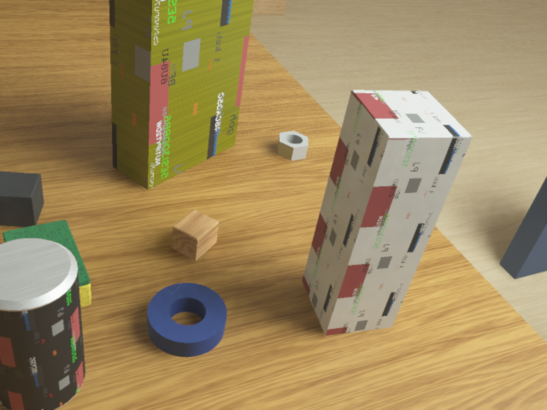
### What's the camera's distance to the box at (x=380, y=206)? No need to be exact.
Around 434mm.

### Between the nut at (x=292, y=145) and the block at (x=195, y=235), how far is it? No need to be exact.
Around 235mm, point to point.

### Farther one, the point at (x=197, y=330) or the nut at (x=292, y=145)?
The nut at (x=292, y=145) is farther.

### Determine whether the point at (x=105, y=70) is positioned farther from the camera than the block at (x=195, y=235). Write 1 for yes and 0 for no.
1

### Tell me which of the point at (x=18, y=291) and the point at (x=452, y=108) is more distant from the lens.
The point at (x=452, y=108) is more distant.

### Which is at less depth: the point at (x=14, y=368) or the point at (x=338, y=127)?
The point at (x=14, y=368) is the nearer one.

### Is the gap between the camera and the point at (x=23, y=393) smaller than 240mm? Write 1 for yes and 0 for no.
0

